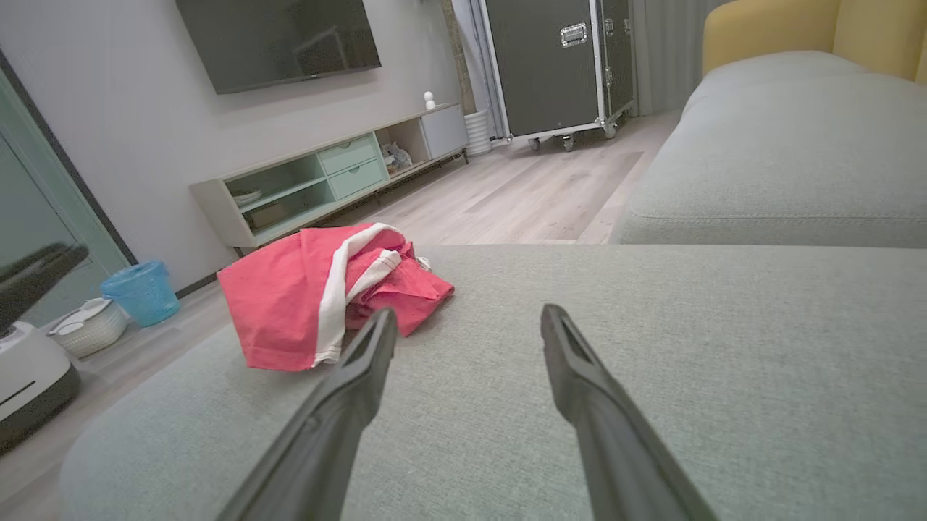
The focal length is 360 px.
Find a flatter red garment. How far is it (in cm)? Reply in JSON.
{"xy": [307, 286], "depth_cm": 33.0}
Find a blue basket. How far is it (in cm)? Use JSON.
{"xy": [136, 286], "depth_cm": 155.1}
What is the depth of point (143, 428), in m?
0.33
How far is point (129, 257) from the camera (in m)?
1.65
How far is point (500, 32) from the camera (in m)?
2.33
